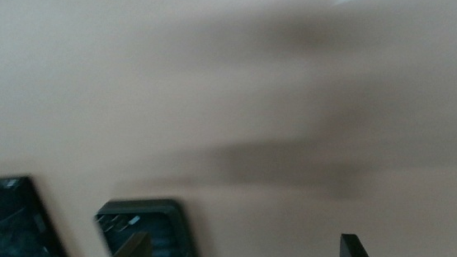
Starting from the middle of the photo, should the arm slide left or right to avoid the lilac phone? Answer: Right.
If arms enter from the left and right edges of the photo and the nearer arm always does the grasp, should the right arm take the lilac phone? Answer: No.
